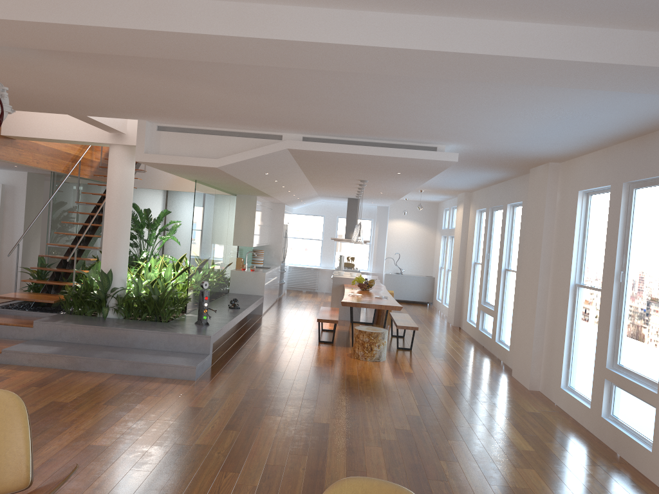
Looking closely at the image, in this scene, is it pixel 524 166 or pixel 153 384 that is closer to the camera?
pixel 153 384

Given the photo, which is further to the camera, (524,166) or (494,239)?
(494,239)

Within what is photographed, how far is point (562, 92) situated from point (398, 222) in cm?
1165

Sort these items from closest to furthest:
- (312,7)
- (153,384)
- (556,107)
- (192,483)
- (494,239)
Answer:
(312,7), (192,483), (556,107), (153,384), (494,239)

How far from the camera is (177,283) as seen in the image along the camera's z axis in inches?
309

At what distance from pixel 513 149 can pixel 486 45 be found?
3.37 m

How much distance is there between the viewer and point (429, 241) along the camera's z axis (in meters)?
15.4

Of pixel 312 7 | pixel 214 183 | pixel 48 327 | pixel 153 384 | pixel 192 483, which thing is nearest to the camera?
pixel 312 7

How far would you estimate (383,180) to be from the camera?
8.58 metres

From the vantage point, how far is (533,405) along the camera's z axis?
20.1 ft

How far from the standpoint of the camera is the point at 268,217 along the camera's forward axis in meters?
12.8

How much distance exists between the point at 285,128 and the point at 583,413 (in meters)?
4.09

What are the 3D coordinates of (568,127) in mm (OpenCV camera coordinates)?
(1985, -997, 4739)

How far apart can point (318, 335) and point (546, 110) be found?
17.5 feet

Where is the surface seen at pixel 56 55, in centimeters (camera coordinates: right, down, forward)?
(-182, -128, 382)

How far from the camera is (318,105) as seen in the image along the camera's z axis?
4.67 m

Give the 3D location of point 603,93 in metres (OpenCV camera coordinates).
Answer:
(1.77, -0.99, 3.67)

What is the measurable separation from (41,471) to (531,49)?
383cm

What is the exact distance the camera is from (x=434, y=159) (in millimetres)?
5999

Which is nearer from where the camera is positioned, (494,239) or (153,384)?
(153,384)

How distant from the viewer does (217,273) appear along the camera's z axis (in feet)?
32.4

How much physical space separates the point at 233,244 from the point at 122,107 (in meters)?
5.62

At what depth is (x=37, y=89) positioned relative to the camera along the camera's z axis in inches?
195
